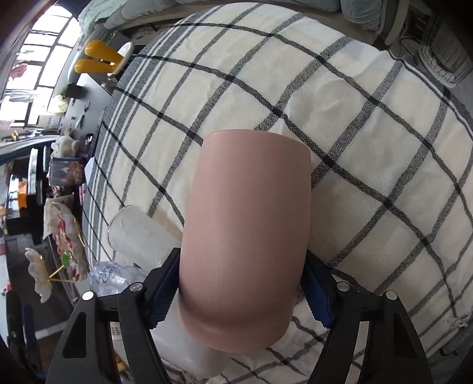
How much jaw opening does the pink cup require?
6.4 centimeters.
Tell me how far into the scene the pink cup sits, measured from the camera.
7.3 centimeters.
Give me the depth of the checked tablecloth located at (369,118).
9.1 centimeters.
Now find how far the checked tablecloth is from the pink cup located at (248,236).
11.3 centimeters.
